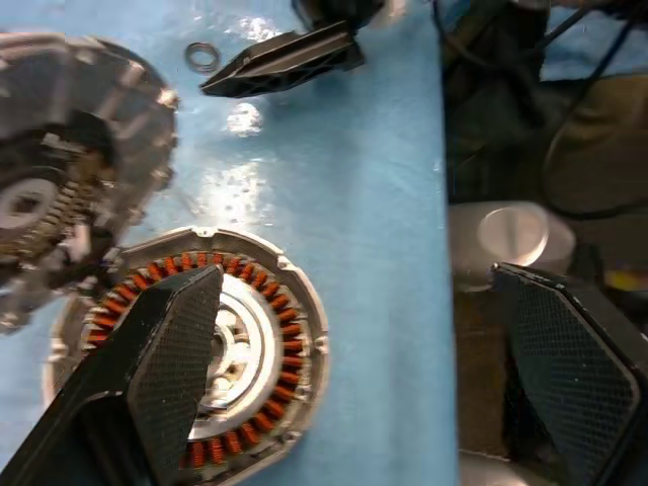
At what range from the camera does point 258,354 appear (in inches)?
5.70

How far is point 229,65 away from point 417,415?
0.189m

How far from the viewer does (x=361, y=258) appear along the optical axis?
19.9 centimetres

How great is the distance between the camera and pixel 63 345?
122 mm

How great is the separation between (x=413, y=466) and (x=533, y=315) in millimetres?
114

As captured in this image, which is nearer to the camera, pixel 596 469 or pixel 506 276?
pixel 596 469

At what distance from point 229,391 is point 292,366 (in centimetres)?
2.4

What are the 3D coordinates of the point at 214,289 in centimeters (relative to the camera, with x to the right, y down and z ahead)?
(-2.7, 1.0, 10.0)

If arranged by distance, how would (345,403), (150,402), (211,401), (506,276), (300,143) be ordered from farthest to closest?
(300,143)
(345,403)
(211,401)
(506,276)
(150,402)

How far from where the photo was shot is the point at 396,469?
16.6 centimetres

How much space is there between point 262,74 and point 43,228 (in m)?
0.130

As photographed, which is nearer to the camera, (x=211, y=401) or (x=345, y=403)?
(x=211, y=401)

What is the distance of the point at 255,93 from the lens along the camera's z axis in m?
0.209

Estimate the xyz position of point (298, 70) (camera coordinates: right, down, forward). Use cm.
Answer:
(-1.3, -9.1, 20.3)

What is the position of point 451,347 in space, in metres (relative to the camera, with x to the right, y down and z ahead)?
(0.062, 0.048, 0.193)

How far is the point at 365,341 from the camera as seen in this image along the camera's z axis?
183 millimetres

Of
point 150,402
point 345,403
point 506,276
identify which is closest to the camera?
point 150,402

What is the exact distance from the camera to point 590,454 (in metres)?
0.067

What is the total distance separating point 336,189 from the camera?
210 mm

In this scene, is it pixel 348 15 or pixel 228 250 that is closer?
pixel 228 250

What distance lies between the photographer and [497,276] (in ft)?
0.335

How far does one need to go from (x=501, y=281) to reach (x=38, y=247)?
0.122m

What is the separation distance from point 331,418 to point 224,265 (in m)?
0.078
